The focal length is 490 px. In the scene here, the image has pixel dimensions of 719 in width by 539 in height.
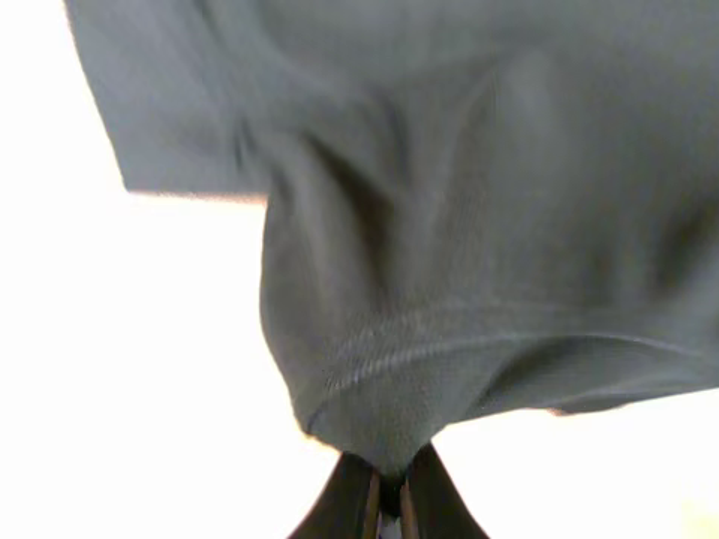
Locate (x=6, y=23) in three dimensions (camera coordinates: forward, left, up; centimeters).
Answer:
(18.2, 12.5, 8.8)

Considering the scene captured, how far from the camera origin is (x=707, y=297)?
225mm

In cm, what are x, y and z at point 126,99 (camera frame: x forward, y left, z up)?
(19.3, 8.9, 6.6)

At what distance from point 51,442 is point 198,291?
0.355 ft

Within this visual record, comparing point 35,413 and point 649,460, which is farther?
point 649,460

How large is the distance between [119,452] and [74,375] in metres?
0.048

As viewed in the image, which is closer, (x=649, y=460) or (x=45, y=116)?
(x=45, y=116)

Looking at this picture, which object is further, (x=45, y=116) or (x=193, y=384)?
(x=193, y=384)

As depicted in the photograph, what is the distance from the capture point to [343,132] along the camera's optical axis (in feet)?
0.667

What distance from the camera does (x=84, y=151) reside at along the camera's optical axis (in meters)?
0.199

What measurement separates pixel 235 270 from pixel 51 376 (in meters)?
0.099

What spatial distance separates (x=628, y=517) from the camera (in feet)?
0.998

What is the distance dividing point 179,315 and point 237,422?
65 mm

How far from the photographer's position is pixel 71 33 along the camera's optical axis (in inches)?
7.24

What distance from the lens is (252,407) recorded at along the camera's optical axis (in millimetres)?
248

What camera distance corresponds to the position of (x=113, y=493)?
25.8 centimetres

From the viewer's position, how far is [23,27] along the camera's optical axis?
0.183m
